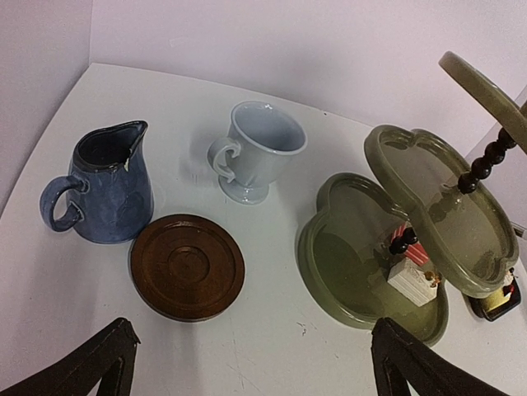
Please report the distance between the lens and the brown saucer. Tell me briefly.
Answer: Maybe 252mm.
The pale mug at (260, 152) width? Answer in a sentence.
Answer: I'd estimate 69mm.
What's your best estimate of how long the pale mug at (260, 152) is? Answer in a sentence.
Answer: It's 115mm long.
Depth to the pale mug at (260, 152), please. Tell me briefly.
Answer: Approximately 266mm.
